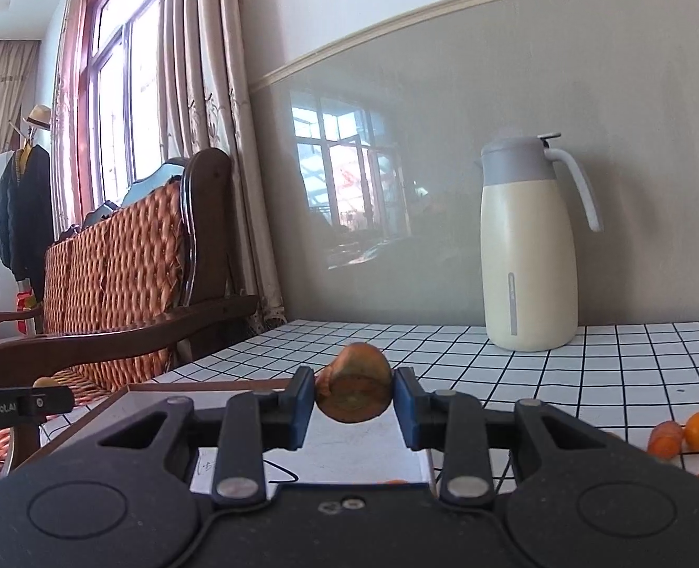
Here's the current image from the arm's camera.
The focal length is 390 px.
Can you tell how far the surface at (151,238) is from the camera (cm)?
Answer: Around 84.5 cm.
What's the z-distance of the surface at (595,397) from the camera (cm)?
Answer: Around 32.0 cm.
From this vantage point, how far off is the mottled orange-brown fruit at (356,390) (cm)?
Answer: Around 12.4 cm.
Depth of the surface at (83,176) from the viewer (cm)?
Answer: Around 175.3 cm.
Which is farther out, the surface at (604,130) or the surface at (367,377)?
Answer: The surface at (604,130).
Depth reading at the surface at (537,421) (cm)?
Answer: Around 7.7 cm.
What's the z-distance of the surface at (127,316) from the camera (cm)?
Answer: Around 89.6 cm.
